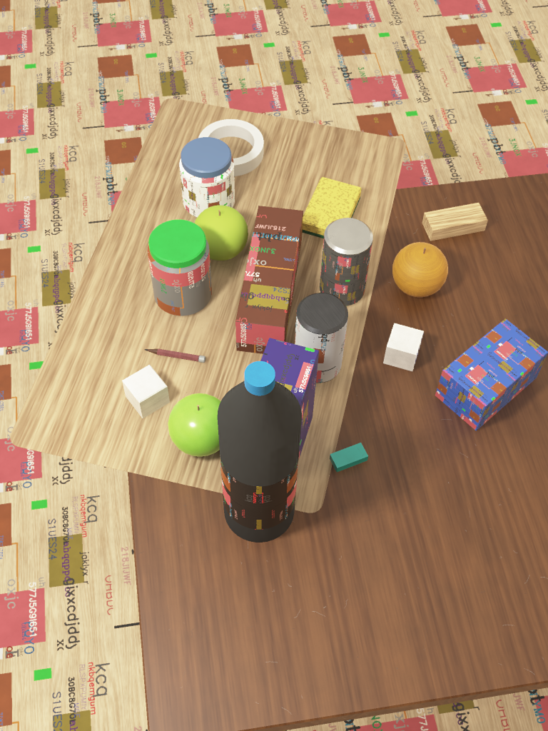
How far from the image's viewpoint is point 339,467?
1177 millimetres

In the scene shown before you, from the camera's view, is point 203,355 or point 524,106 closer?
point 203,355

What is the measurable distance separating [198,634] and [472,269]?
2.188ft

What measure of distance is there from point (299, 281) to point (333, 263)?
10.9 cm

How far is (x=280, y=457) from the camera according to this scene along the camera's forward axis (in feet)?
3.15

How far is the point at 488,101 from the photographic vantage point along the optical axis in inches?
102.80

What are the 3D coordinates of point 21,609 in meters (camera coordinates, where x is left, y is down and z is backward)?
(0.487, 0.472, -1.785)

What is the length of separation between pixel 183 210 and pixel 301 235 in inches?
7.74

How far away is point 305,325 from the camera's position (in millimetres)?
1165

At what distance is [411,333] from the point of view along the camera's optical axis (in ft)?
4.13

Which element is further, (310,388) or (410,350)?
(410,350)

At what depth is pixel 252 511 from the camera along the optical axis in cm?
105.8

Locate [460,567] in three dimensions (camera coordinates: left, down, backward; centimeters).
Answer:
(-22.6, 24.4, -111.9)

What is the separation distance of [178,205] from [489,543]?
0.69m

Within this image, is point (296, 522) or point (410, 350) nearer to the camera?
point (296, 522)

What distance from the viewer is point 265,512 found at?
105.9cm

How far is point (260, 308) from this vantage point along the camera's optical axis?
1242mm
